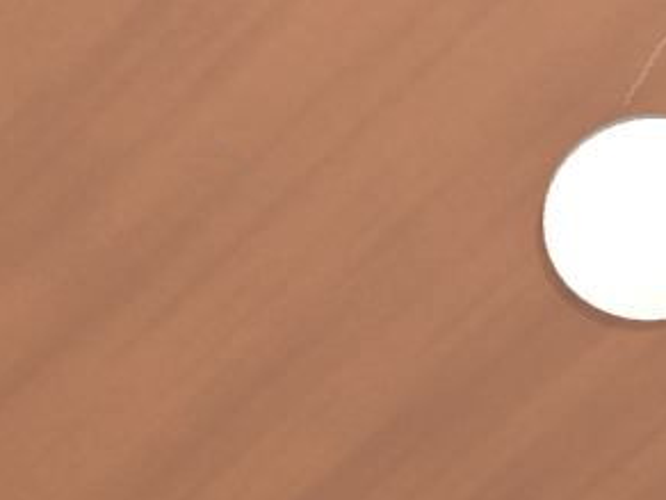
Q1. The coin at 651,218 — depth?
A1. The photo places the coin at 651,218 at a depth of 6.1 inches.

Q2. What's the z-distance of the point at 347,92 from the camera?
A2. The photo places the point at 347,92 at a depth of 6.1 inches.

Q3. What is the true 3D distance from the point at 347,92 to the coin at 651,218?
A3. Measured in 3D, the distance from the point at 347,92 to the coin at 651,218 is 1.4 inches.

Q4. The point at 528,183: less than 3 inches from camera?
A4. No

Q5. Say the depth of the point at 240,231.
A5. The z-distance from the camera to the point at 240,231 is 6.4 inches.

